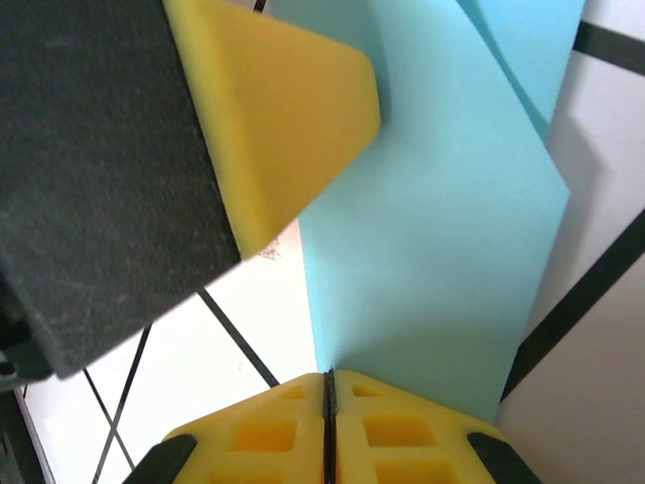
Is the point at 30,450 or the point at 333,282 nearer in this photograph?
the point at 333,282

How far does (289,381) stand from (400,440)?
25 millimetres

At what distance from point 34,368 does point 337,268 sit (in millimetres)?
60

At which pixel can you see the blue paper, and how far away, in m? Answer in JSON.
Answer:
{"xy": [444, 242], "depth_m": 0.076}

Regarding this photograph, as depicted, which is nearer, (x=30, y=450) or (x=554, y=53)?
(x=554, y=53)

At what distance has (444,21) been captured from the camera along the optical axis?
0.07 metres

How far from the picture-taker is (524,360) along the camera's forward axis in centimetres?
7.0

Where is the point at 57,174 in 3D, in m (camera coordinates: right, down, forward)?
(-0.032, -0.009, 0.048)

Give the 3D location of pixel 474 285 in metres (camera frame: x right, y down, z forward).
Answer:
(0.028, 0.007, 0.074)

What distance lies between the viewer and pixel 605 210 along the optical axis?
2.40 inches

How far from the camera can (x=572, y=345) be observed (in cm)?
6.5

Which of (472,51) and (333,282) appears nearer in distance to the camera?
(472,51)

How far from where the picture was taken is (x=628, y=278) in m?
0.06

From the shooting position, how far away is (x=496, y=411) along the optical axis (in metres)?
0.07

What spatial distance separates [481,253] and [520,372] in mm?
22

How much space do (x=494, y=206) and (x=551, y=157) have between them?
0.038 ft

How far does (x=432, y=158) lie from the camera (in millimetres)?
76

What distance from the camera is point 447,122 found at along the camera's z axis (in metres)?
0.07
